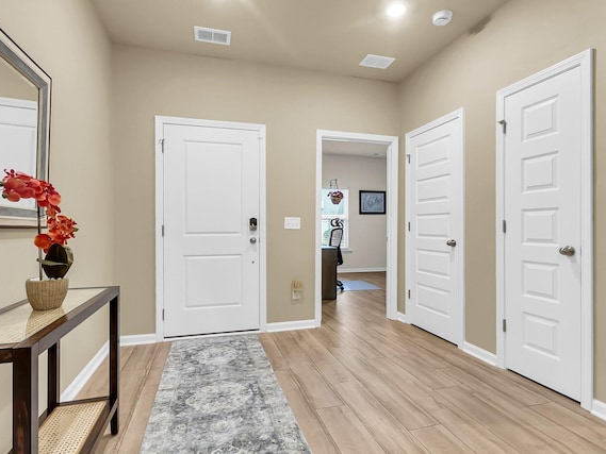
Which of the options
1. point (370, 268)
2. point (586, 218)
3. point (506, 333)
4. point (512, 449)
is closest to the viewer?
point (512, 449)

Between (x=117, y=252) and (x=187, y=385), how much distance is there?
1486mm

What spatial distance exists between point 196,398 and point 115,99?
2.68m

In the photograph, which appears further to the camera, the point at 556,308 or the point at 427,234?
the point at 427,234

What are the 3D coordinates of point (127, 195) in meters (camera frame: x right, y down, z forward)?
(-1.64, -0.30, 3.13)

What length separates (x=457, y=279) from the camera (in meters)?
3.06

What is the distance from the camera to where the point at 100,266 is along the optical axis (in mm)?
2711

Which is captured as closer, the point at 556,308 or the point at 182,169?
the point at 556,308

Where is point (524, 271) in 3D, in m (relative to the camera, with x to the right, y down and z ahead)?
(1.59, 0.32, 2.45)

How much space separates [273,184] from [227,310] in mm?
1365

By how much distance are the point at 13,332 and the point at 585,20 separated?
125 inches

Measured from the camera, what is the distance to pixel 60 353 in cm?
190

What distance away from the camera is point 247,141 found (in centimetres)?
343

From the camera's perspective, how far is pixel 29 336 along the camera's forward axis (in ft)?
3.23

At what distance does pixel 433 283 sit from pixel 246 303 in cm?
188

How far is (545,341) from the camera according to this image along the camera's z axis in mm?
2289

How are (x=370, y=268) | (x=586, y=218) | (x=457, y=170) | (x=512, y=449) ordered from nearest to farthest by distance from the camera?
(x=512, y=449) → (x=586, y=218) → (x=457, y=170) → (x=370, y=268)

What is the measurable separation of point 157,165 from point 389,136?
8.33 ft

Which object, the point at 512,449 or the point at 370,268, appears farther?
the point at 370,268

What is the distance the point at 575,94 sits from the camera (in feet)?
6.85

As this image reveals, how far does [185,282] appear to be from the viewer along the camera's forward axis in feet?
10.7

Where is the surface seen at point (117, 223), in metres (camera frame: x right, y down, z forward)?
(-1.71, -0.03, 3.11)

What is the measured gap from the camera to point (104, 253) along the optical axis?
2.84 metres
